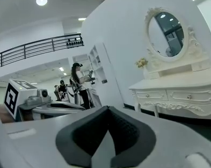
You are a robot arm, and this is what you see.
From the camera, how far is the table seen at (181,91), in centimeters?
About 46.6 cm.
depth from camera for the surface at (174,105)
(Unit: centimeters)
About 56.3 cm.
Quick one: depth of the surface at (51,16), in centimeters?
About 295.6 cm.
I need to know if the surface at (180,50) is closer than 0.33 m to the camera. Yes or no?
No.
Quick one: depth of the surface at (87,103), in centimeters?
About 211.5 cm.
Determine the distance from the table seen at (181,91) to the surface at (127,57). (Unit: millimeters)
About 1104 mm.
